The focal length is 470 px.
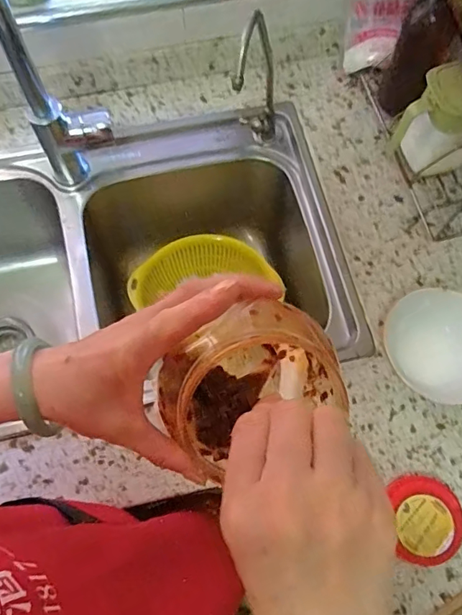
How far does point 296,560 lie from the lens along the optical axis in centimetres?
17.3

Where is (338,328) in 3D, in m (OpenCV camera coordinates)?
(0.136, 0.030, 0.600)

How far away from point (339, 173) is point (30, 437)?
1.766 feet

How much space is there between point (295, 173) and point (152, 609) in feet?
1.849

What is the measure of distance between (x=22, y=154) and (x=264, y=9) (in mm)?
385

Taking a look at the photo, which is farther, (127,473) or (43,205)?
(43,205)

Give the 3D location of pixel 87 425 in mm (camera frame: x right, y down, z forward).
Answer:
(-87, 73, 282)

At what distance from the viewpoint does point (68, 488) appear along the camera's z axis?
0.518m

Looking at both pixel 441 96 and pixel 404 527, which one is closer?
pixel 404 527

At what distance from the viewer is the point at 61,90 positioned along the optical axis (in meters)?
0.724

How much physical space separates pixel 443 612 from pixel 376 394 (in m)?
0.249

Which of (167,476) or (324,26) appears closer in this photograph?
(167,476)

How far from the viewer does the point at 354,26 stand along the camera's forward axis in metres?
0.695

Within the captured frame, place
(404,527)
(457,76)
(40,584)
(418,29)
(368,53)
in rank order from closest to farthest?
(40,584), (404,527), (457,76), (418,29), (368,53)

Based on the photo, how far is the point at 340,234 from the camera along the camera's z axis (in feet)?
2.142

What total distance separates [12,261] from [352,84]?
61.3 cm

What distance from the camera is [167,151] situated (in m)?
0.713

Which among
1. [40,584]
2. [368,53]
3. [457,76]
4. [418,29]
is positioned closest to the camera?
[40,584]

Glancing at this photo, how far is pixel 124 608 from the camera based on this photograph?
29.7 centimetres

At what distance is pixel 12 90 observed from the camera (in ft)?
2.315

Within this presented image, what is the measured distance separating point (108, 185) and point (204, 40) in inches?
9.58

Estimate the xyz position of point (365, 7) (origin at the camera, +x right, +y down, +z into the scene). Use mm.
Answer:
(173, -376, 664)

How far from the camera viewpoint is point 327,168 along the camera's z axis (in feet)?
2.295
